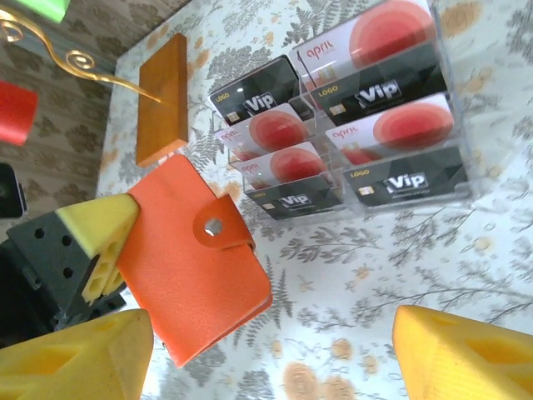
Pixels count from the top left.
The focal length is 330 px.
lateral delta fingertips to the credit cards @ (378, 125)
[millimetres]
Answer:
81 millimetres to the right
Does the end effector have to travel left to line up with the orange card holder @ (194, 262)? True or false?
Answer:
true
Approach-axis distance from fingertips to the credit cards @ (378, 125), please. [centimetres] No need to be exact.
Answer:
approx. 17 centimetres
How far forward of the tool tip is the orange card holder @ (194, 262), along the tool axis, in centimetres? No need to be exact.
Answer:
approx. 8 centimetres
